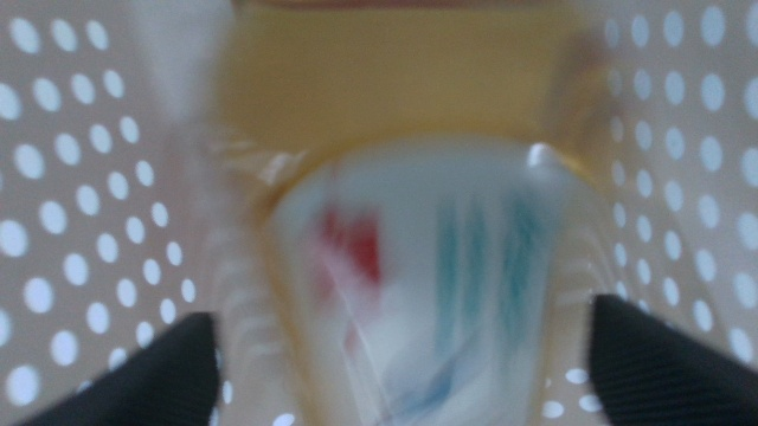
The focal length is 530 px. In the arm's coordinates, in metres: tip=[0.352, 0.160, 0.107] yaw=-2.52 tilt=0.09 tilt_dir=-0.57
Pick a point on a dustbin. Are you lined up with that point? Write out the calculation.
Dustbin: pixel (71, 178)
Spot straight below the gripper: (398, 181)
Error right in the picture ≈ -0.109 m
Error up in the picture ≈ 0.026 m
Picture right, in the arm's axes = (cos(yaw), sin(yaw)) = (cos(-2.52), sin(-2.52)) = (-0.813, -0.582)
Picture up, in the arm's axes = (-sin(yaw), cos(yaw)) = (0.582, -0.813)
Move = error right × picture right + error up × picture up = -0.109 × (-0.813, -0.582) + 0.026 × (0.582, -0.813) = (0.104, 0.042) m
Target = tip + move = (0.352, 0.160) + (0.104, 0.042) = (0.456, 0.202) m
Length of the move = √(0.104² + 0.042²) = 0.112 m
Lined up (within 0.02 m)? 0.112 ≥ 0.02, so no
